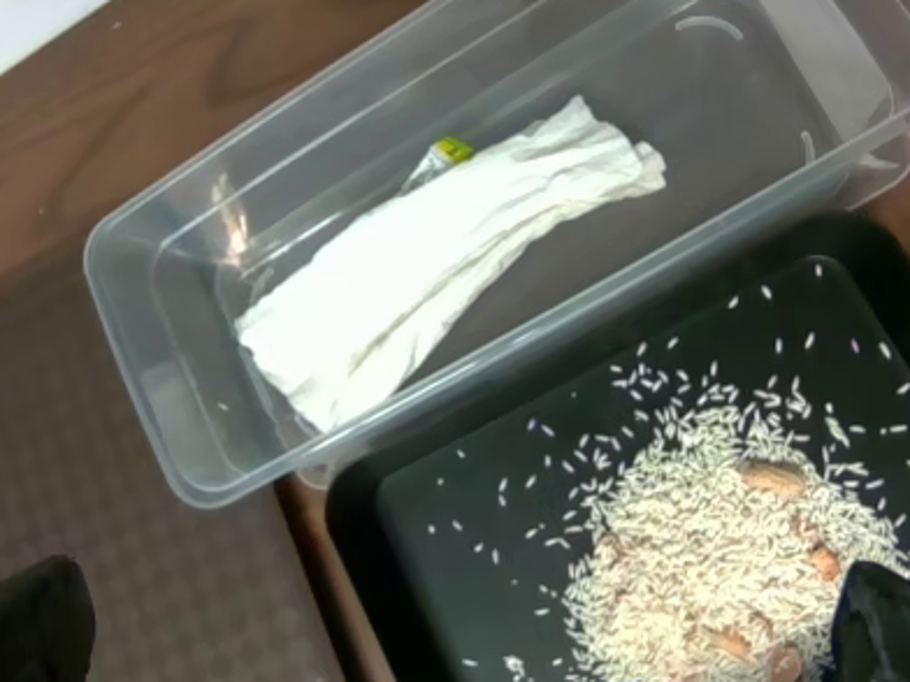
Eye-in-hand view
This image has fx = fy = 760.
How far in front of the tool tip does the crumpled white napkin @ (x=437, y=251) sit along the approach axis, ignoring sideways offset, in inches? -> 10.1 inches ahead.
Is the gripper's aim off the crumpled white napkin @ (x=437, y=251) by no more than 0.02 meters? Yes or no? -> No
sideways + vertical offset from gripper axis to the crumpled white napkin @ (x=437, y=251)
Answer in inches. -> It's 0.3 inches to the left and 1.1 inches down.
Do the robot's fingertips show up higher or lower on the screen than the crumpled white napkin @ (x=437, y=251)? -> In the camera image, the robot's fingertips appear lower than the crumpled white napkin @ (x=437, y=251).
